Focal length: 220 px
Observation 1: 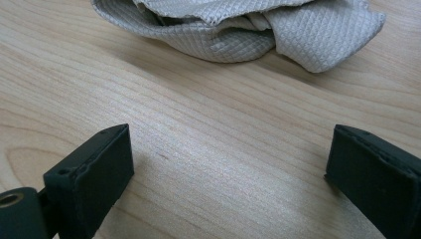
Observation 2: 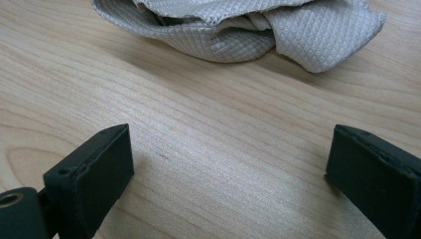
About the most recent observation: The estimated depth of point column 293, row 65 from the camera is 12.4 centimetres.
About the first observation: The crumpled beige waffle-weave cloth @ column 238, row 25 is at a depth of 10.9 centimetres.
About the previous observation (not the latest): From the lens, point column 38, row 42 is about 13.5 centimetres away.
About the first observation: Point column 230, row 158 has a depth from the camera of 9.9 centimetres.
